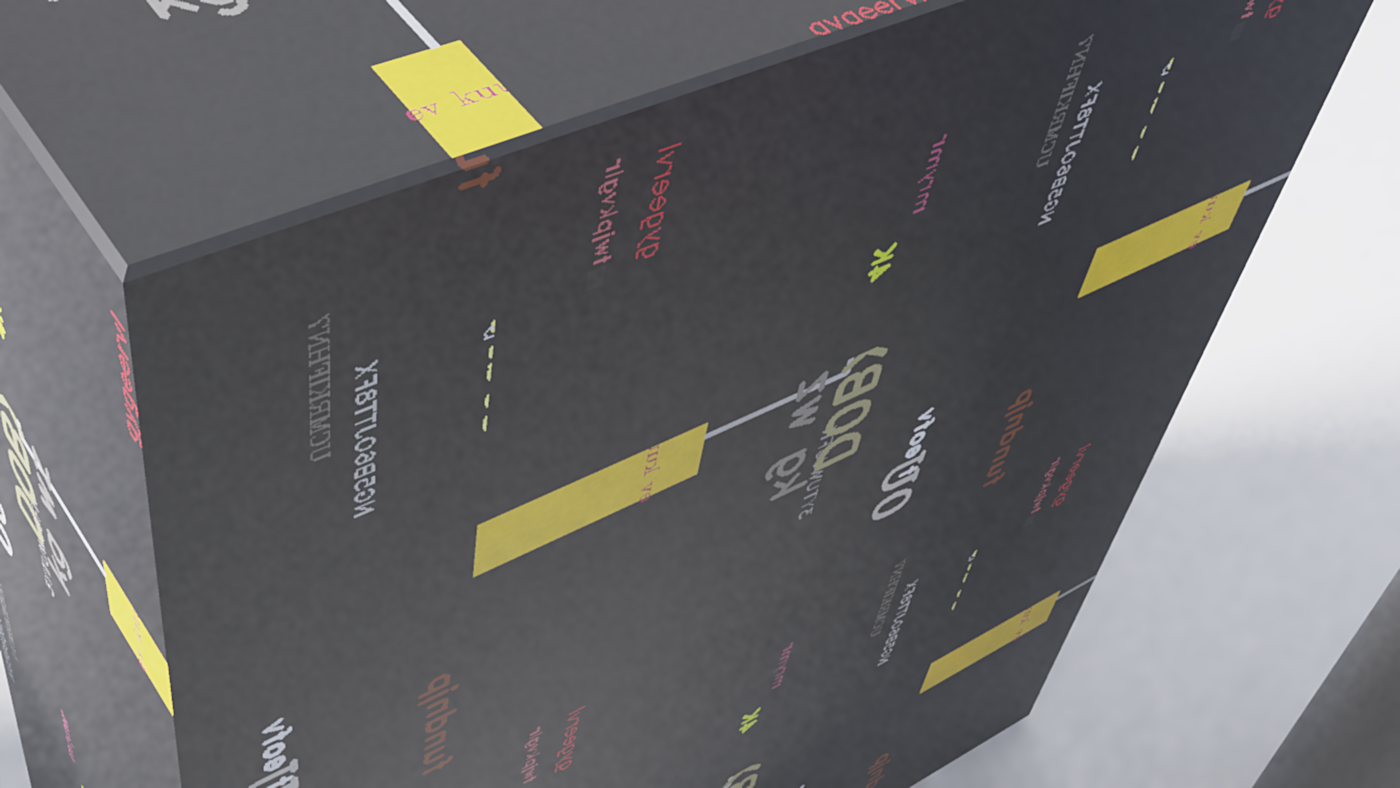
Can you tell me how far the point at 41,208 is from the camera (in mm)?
148

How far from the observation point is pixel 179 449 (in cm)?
15.2

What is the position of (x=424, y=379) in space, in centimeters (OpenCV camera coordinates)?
(-2.5, -0.1, 16.6)

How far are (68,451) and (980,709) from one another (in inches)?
7.66

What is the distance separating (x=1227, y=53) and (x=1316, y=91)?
28 mm

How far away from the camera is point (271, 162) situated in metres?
0.15

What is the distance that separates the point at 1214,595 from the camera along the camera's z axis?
1.228ft

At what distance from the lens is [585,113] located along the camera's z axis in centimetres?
15.6

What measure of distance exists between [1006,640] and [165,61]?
0.644ft

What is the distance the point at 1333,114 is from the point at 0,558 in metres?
0.38

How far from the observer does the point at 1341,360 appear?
429mm

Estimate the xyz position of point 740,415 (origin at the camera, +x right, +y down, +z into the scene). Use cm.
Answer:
(0.4, 0.2, 20.4)

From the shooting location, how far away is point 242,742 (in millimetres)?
188

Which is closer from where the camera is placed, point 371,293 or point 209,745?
point 371,293

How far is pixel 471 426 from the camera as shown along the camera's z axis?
0.17 metres

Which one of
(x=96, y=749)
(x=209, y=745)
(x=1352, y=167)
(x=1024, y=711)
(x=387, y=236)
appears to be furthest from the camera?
(x=1352, y=167)

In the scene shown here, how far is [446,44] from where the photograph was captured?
160 millimetres

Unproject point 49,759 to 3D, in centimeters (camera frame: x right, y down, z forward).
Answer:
(-9.0, 5.1, 25.7)

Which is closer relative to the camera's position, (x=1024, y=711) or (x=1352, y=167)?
(x=1024, y=711)

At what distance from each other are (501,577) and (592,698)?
0.04 m

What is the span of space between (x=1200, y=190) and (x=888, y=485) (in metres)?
0.06

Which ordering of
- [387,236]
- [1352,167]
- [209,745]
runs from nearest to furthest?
[387,236], [209,745], [1352,167]

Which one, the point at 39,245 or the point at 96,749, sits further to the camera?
the point at 96,749
